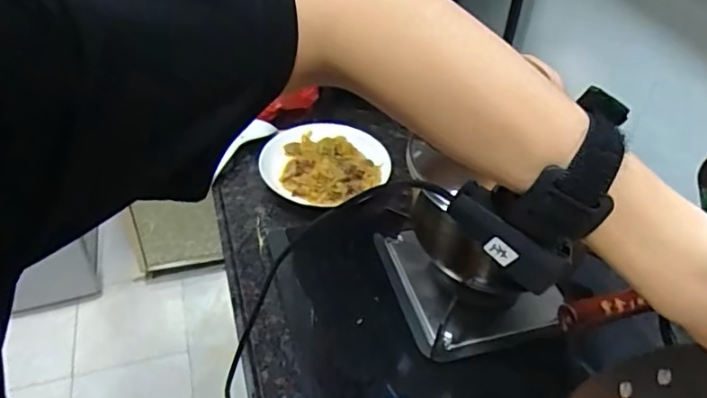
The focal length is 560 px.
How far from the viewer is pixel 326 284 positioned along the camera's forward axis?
718 millimetres

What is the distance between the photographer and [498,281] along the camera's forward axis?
23.67 inches

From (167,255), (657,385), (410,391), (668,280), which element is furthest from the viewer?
(167,255)

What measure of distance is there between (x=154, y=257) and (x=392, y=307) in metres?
1.064

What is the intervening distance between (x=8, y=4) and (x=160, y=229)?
133.6 cm

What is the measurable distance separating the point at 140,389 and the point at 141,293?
26.6cm

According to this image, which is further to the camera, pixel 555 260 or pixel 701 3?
pixel 701 3

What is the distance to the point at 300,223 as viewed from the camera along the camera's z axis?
2.591ft

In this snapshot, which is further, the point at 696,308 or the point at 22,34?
the point at 696,308

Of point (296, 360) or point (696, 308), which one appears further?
point (296, 360)

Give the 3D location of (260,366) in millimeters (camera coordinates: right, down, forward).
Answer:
(-105, 190, 633)

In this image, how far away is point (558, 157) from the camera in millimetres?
246

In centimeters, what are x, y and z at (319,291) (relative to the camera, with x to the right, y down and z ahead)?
(-4.3, 11.7, 71.0)

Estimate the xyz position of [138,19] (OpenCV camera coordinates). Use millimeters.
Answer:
(-81, -68, 212)

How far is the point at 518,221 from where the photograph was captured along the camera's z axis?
0.945 feet

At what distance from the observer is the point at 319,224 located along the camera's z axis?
0.790m

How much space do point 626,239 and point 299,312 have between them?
19.19 inches

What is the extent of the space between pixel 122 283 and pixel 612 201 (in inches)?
61.28

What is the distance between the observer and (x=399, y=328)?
0.663 meters

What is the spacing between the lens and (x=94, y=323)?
152.0 cm

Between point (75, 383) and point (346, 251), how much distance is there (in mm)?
1036

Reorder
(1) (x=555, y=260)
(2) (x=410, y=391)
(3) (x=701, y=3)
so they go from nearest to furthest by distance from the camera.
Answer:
(1) (x=555, y=260) → (2) (x=410, y=391) → (3) (x=701, y=3)

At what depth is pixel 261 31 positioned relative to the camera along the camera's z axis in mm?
228
